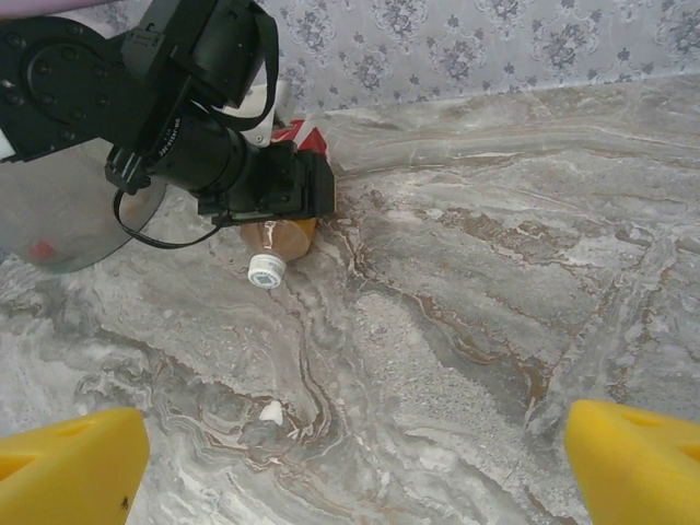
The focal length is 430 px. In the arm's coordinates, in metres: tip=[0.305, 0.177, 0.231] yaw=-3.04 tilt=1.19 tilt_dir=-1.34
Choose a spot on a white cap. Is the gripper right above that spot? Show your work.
White cap: pixel (266, 269)
Spot straight below the gripper: below the picture
Offset right in the picture ≈ -0.133 m
Offset up in the picture ≈ 0.215 m
Picture right, in the arm's axes = (cos(yaw), sin(yaw)) = (cos(-3.04), sin(-3.04)) = (-0.995, -0.101)
Picture up, in the arm's axes = (-sin(yaw), cos(yaw)) = (0.101, -0.995)
Move = offset right · picture right + offset up · picture up = -0.133 · (-0.995, -0.101) + 0.215 · (0.101, -0.995) = (0.154, -0.200) m
New position = tip + move = (0.305, 0.177) + (0.154, -0.200) = (0.459, -0.023) m
Distance to move = √(0.154² + (-0.200)²) = 0.252 m
Lined up (within 0.02 m)? 0.252 ≥ 0.02, so no
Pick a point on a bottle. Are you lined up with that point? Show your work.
Bottle: pixel (279, 238)
Spot straight below the gripper: below the picture
Offset right in the picture ≈ -0.120 m
Offset up in the picture ≈ 0.243 m
Picture right, in the arm's axes = (cos(yaw), sin(yaw)) = (cos(-3.04), sin(-3.04)) = (-0.995, -0.101)
Picture up, in the arm's axes = (-sin(yaw), cos(yaw)) = (0.101, -0.995)
Move = offset right · picture right + offset up · picture up = -0.120 · (-0.995, -0.101) + 0.243 · (0.101, -0.995) = (0.144, -0.230) m
New position = tip + move = (0.305, 0.177) + (0.144, -0.230) = (0.449, -0.053) m
Distance to move = √(0.144² + (-0.230)²) = 0.271 m
Lined up (within 0.02 m)? 0.271 ≥ 0.02, so no
